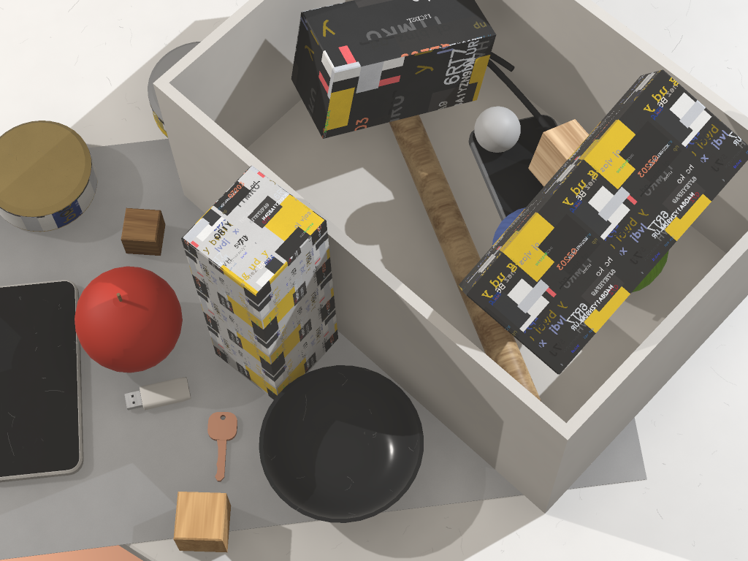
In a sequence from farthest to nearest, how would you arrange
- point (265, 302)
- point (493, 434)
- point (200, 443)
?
point (200, 443)
point (493, 434)
point (265, 302)

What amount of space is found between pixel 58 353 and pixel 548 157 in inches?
15.59

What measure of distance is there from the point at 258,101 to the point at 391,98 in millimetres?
118

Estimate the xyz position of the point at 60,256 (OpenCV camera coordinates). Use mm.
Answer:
(-245, -19, 1220)

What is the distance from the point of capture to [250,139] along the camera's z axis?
1247 mm

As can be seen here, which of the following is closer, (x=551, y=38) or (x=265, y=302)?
(x=265, y=302)

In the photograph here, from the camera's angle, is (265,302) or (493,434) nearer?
(265,302)

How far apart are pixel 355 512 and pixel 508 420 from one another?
0.148 metres

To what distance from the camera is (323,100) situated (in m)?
1.137

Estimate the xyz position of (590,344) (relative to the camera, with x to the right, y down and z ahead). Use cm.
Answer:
(16.4, 4.8, 117.9)

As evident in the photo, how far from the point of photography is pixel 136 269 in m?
1.148

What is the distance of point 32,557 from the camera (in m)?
1.923

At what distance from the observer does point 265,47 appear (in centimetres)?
116.2

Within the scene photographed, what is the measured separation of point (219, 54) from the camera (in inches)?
43.85

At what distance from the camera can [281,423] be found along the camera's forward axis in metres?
1.142

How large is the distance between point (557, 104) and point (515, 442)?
312 millimetres

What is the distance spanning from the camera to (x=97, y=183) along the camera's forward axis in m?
1.246

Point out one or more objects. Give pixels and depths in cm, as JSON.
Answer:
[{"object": "ball", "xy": [497, 129], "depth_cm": 112.8}, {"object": "cube", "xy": [143, 231], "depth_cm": 119.7}]
